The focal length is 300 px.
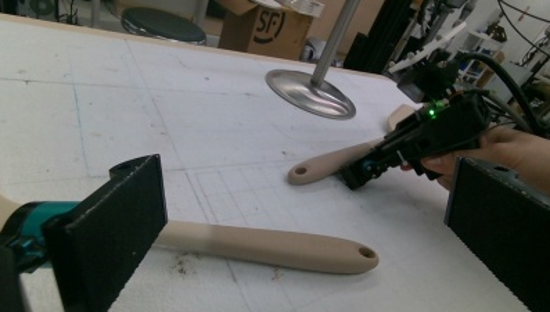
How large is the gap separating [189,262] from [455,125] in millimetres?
235

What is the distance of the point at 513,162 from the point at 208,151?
25.5cm

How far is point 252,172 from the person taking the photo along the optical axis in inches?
10.23

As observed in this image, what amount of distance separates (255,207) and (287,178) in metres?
0.05

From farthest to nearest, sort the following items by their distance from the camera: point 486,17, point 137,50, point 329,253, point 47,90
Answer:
point 486,17 > point 137,50 > point 47,90 > point 329,253

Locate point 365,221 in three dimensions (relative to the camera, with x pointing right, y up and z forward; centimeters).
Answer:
(7.8, -5.6, 26.0)

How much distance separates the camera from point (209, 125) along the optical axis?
29.6cm

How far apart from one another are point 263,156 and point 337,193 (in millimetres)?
77

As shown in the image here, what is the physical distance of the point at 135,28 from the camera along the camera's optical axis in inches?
41.55

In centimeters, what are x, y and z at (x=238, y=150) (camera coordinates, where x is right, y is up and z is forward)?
(-3.3, 0.5, 27.9)

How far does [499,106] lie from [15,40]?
0.46 metres

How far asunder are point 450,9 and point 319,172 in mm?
3523

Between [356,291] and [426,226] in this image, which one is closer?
[356,291]

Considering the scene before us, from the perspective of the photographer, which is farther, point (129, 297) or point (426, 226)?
point (426, 226)

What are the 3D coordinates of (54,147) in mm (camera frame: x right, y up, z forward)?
(-152, 6, 206)

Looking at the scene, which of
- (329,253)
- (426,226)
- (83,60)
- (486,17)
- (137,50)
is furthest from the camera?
(486,17)

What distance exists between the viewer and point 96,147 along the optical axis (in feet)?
0.72

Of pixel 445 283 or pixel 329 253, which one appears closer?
pixel 329 253

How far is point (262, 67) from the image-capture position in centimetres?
48.2

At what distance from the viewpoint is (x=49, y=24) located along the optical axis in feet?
1.14

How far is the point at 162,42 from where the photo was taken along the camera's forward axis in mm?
423

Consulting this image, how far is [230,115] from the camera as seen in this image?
325mm

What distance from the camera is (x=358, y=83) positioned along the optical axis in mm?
605
